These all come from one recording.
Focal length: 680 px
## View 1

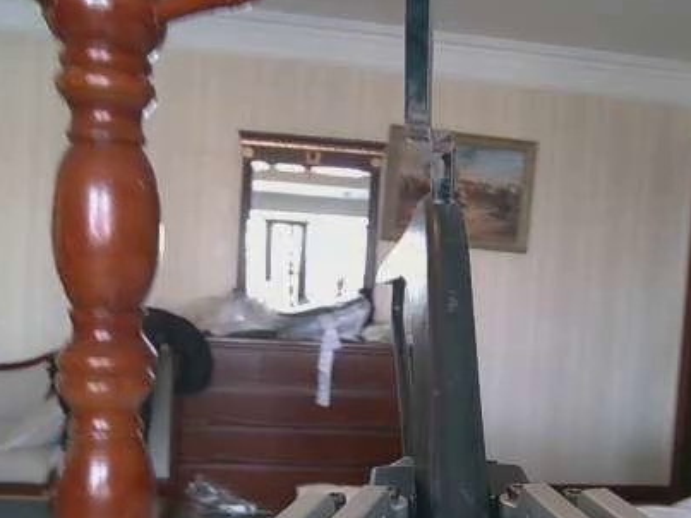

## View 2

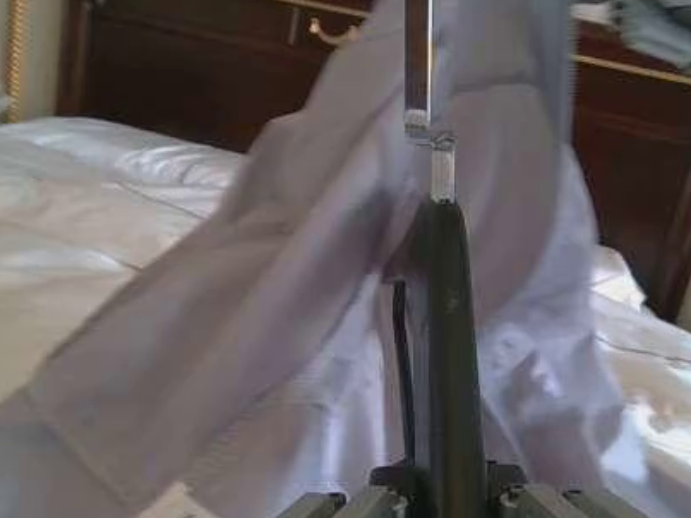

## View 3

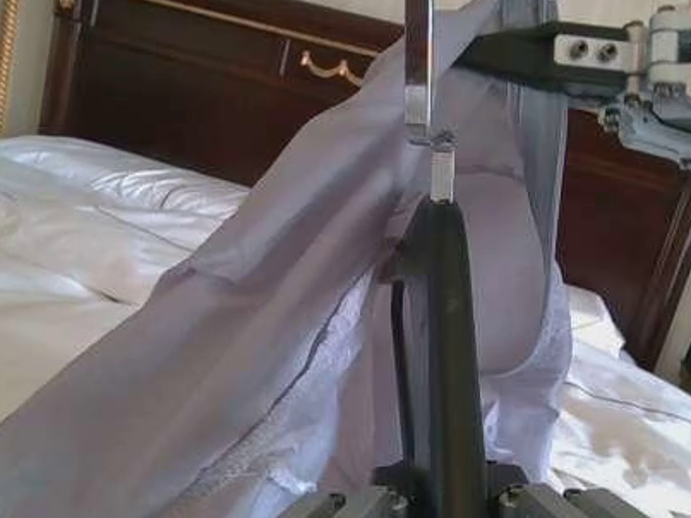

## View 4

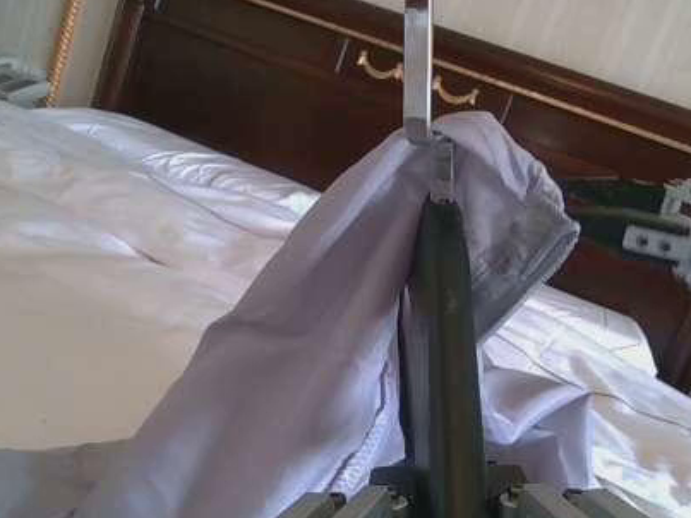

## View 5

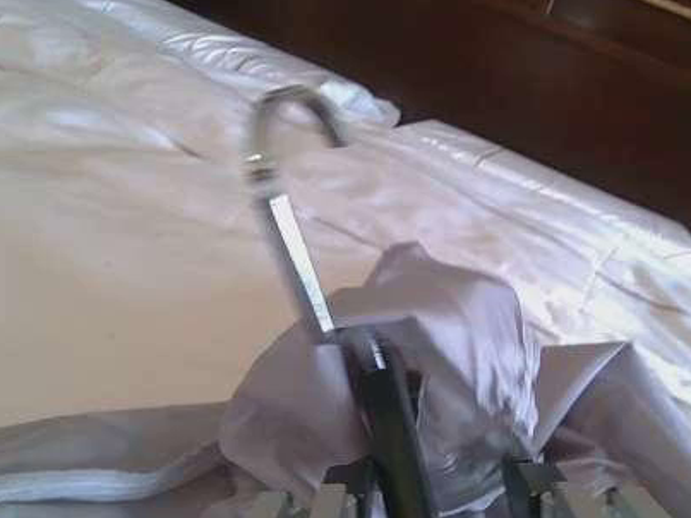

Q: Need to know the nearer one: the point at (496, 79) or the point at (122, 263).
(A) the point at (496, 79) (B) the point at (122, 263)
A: (B)
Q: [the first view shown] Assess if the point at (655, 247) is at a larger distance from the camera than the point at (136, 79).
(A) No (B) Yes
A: (B)
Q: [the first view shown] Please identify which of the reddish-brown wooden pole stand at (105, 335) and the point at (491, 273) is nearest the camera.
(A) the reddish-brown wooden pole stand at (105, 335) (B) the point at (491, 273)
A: (A)
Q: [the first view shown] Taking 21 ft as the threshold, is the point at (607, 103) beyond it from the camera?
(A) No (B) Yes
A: (A)
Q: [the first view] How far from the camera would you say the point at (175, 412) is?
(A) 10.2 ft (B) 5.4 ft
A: (A)
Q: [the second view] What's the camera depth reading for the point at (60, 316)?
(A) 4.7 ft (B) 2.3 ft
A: (B)
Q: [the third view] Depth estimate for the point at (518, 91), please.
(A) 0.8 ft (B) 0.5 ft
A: (A)
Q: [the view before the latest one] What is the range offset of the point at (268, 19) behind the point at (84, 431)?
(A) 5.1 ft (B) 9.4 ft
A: (A)
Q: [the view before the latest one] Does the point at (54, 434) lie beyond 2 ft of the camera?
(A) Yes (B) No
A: (B)
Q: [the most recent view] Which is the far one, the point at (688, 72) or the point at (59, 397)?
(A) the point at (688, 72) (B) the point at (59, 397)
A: (A)
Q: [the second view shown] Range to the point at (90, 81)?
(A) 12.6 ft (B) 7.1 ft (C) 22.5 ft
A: (B)
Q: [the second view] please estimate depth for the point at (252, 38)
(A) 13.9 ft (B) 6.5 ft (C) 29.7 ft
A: (B)
